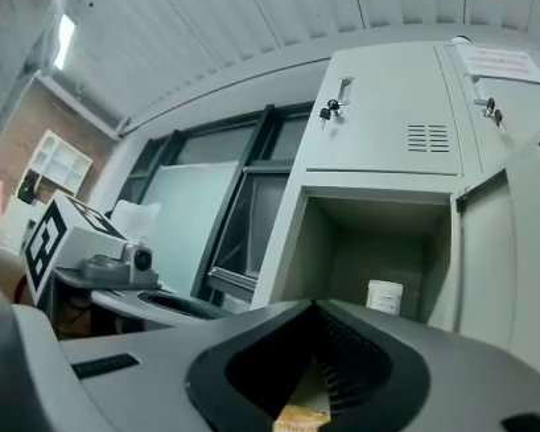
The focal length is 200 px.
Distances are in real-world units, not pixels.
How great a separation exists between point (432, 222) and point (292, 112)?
1.606 meters

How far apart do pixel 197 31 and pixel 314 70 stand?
1207 mm

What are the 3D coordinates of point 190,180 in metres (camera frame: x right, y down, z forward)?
(-0.824, -0.354, 2.053)

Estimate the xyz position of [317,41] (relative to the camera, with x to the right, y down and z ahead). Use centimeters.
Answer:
(30.4, -136.4, 120.6)

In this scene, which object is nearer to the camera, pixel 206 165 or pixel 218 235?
pixel 218 235

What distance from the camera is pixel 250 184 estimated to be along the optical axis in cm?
152.5

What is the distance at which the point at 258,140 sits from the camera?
5.372 ft

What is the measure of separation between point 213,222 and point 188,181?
2.401 ft

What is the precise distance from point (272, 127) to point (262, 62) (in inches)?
23.33

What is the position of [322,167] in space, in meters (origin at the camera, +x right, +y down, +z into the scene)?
(0.089, -0.084, 0.328)

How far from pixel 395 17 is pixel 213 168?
1956mm

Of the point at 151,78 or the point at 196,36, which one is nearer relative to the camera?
the point at 196,36

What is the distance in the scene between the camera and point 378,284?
27.3cm

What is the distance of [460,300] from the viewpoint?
0.161m

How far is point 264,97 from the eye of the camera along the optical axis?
5.448 feet

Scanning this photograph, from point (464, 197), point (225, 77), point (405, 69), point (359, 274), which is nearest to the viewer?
point (464, 197)

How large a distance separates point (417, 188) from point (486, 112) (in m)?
0.214

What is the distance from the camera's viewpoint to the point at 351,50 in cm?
42.8

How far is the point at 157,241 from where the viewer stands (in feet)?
6.491

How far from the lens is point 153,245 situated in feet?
6.579

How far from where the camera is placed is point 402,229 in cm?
46.2

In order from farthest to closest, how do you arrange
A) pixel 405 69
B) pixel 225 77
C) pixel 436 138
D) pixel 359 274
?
pixel 225 77 → pixel 359 274 → pixel 405 69 → pixel 436 138

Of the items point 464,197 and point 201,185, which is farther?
point 201,185
